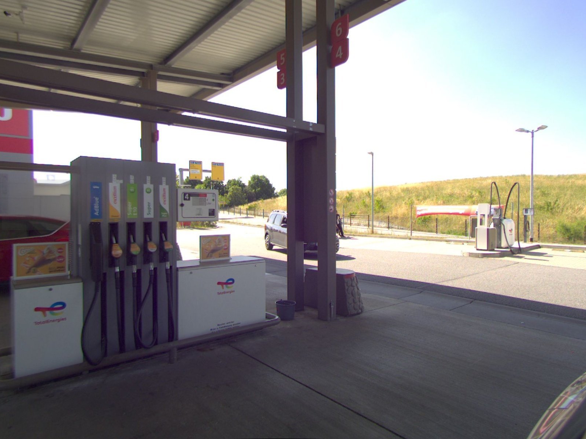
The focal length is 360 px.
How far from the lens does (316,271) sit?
31.9ft

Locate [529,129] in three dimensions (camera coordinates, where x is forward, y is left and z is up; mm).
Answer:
(16706, -10609, 3890)

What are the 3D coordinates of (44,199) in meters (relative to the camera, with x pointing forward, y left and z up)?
(3.13, 2.19, 0.17)

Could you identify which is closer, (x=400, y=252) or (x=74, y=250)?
(x=74, y=250)

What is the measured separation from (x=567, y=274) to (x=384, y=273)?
15.2 feet

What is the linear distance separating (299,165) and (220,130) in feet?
4.70

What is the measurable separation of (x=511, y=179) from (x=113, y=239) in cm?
6206

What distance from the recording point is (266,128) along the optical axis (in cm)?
531

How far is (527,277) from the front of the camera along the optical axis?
29.3 ft

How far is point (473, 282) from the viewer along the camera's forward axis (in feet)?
26.4

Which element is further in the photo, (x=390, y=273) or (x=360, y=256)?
(x=360, y=256)

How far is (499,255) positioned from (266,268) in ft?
26.7

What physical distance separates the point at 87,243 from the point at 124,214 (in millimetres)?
414

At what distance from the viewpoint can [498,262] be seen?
1138 centimetres

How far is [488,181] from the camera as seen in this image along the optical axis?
51.2 m

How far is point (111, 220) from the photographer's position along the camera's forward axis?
346 centimetres

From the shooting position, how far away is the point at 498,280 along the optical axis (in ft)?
27.7

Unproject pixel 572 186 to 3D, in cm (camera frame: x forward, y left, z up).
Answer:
(4542, -3398, 395)

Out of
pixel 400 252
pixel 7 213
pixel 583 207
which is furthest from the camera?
pixel 583 207

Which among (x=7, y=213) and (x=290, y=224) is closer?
(x=7, y=213)

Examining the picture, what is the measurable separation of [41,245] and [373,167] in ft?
70.4

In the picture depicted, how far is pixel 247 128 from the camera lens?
511 centimetres

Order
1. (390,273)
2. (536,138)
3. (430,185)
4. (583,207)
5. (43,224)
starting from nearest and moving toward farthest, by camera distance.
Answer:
(43,224), (390,273), (536,138), (583,207), (430,185)
